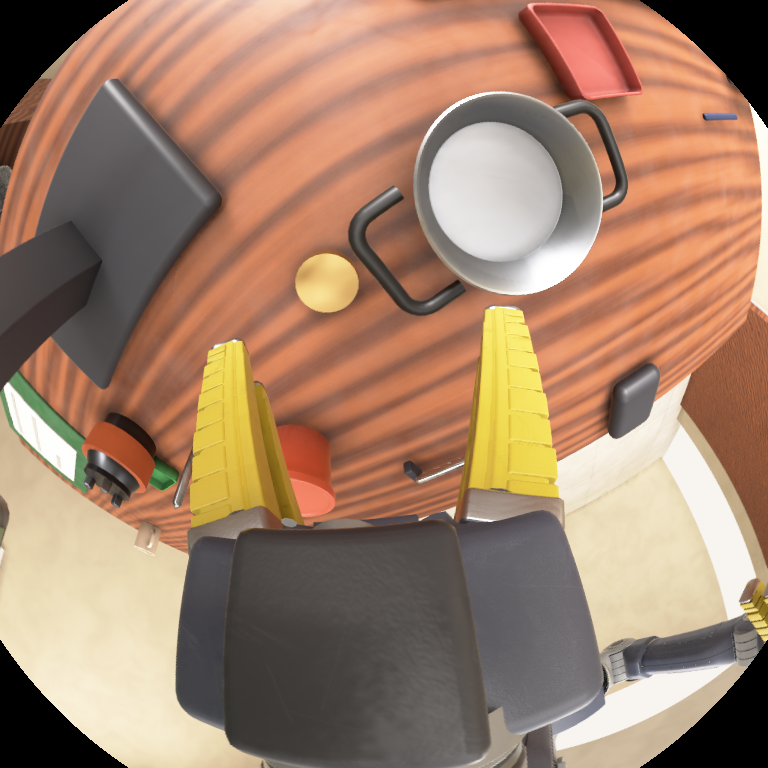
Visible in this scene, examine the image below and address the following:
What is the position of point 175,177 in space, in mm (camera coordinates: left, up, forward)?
(132, 131, 106)

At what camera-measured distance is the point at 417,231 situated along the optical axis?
6.69 inches

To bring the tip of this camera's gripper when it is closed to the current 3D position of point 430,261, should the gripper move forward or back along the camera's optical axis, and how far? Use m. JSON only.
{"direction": "forward", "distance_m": 0.039}

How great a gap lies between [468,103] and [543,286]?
0.386 feet

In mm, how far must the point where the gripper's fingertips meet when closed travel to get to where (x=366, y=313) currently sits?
74

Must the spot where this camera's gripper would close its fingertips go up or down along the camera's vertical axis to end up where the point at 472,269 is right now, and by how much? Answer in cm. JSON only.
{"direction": "up", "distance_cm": 5.3}

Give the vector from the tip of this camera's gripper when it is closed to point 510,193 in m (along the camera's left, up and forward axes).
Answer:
(-0.090, 0.103, -0.012)

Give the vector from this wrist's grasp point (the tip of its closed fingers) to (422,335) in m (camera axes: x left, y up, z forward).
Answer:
(-0.042, 0.023, 0.081)

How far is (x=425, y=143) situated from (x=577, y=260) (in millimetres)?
118

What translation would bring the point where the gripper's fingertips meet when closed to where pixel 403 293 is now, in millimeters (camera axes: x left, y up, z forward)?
(-21, 37, 13)

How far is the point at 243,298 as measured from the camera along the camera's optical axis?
0.190 m

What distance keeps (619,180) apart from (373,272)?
0.617ft

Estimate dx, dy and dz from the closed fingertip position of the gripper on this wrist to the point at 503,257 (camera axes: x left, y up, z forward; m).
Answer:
(-0.091, 0.069, 0.018)

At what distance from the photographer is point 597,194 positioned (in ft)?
0.350

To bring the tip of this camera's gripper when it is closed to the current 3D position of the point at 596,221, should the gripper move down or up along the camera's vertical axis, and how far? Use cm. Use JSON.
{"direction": "up", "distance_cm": 8.6}

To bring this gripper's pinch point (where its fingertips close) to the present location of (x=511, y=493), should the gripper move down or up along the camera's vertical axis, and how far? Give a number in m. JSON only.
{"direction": "down", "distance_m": 0.042}

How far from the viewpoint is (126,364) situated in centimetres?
21.2

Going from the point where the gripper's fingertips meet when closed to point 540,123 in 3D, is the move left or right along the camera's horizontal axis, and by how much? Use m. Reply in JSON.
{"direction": "right", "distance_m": 0.100}

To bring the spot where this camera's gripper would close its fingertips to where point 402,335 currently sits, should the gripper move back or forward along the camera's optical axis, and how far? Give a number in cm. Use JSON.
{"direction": "forward", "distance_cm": 8.0}

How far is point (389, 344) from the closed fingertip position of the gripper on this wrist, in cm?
8.7
